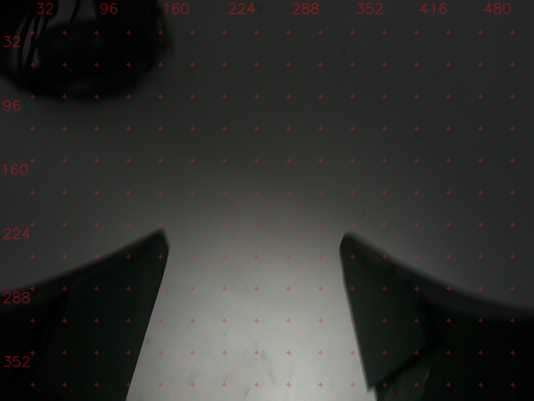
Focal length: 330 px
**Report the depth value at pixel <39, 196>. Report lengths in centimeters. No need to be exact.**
It's 32 cm away.

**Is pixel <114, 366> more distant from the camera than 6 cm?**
Yep

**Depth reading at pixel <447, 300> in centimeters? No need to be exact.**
About 8 cm.

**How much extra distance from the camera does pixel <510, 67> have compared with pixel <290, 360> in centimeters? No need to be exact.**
It's 8 cm farther away.

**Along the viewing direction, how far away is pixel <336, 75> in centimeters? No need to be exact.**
Roughly 36 cm.

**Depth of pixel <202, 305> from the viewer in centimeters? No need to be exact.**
Its depth is about 30 cm.

